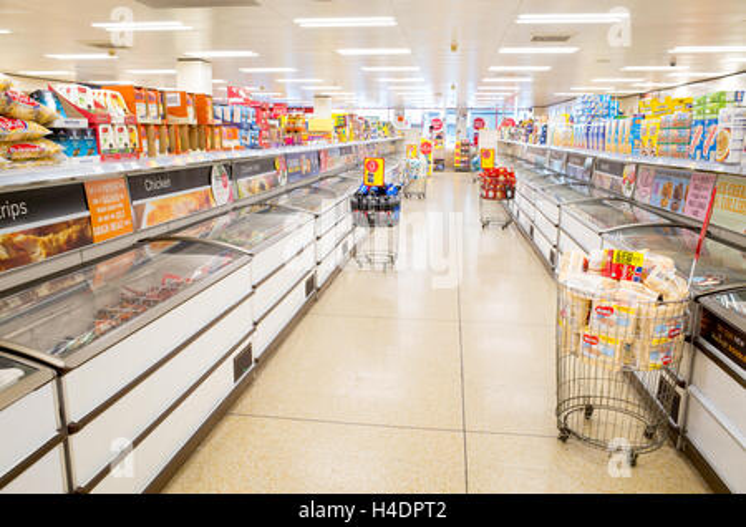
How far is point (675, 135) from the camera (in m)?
4.004
